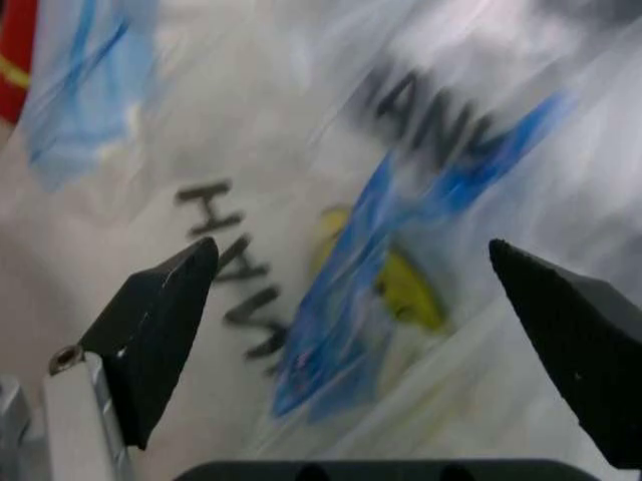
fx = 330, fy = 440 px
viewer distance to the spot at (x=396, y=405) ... 17.4 centimetres
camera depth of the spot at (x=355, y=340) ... 19.0 centimetres
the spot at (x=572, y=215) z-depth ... 14.5 centimetres
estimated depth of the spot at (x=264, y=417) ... 21.2 centimetres
